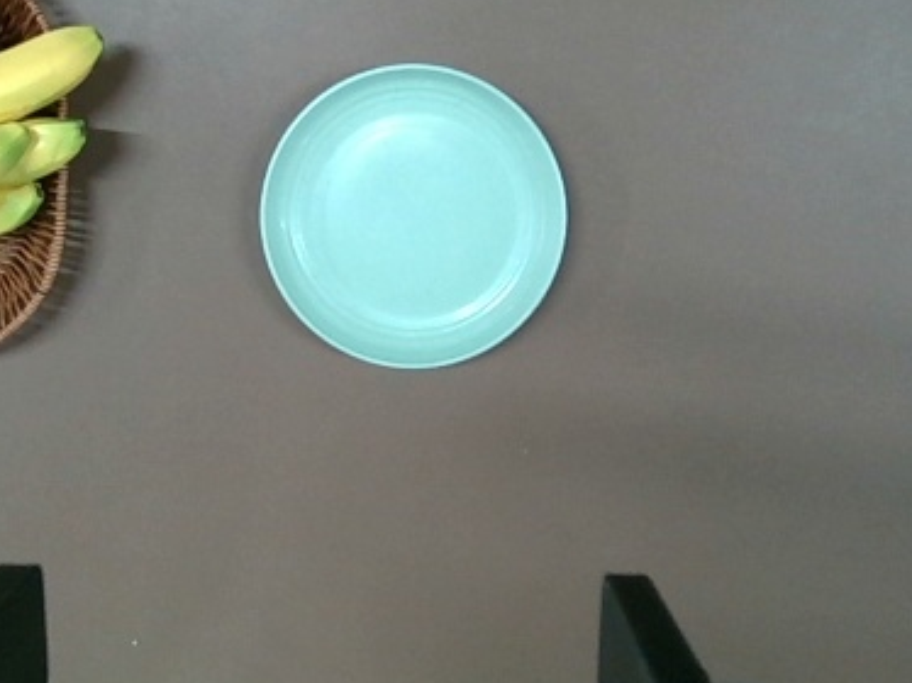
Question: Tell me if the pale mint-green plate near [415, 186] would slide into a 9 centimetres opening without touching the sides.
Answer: no

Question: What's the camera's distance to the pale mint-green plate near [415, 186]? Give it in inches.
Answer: I'd say 24.9 inches.

